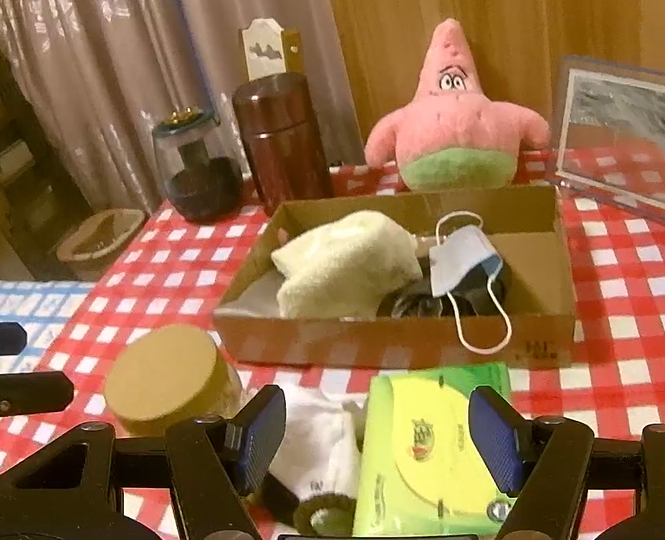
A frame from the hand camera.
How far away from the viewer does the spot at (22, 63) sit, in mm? 1882 mm or so.
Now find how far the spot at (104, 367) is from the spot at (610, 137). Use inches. Around 26.5 in, point to point.
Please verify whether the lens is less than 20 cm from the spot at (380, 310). no
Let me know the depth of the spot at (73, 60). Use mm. The spot at (73, 60) sits about 1776 mm away.
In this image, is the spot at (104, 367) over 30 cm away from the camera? yes
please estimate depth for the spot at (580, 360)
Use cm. Depth: 40.7 cm.
